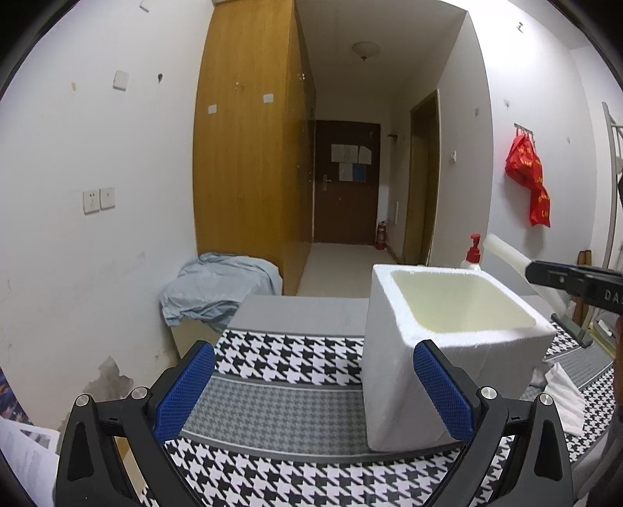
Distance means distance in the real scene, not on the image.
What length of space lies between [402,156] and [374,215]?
3.880 ft

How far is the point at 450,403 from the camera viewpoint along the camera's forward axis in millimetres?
68

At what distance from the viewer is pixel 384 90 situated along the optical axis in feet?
9.26

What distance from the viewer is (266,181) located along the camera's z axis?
1296 mm

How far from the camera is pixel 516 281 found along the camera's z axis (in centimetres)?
127.0

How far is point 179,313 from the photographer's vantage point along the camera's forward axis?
101.7 centimetres

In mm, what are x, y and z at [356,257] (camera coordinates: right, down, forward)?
(602, -201, 3365)

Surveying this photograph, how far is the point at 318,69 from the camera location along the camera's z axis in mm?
2282

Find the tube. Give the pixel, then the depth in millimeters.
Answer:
(502, 247), 168 millimeters

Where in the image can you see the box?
[448,351]

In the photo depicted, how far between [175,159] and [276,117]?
61.9 centimetres

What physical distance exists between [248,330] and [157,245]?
93.7 cm

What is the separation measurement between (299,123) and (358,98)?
2.25 m

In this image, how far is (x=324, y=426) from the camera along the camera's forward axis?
0.809ft

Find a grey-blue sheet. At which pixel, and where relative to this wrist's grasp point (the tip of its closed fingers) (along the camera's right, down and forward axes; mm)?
[218,288], offset (-474, 52, 1002)

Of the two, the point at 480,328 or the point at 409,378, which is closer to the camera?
the point at 409,378

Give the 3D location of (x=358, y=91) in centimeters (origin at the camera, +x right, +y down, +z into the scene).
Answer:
(72.6, -291.5, 303.3)

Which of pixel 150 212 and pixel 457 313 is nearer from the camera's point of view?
pixel 457 313

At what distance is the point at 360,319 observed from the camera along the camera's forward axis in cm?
48.0

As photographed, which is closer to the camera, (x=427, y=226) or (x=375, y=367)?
(x=375, y=367)
